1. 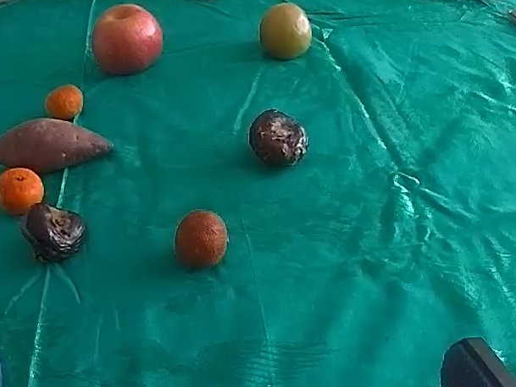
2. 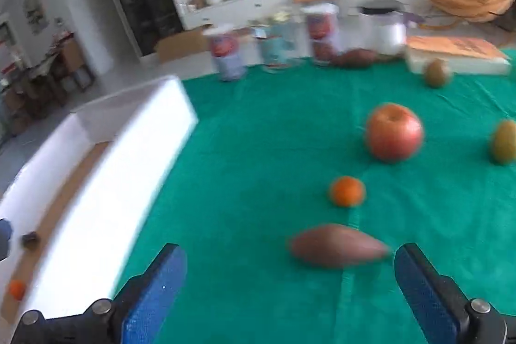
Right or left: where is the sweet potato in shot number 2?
right
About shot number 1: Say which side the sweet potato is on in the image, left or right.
left
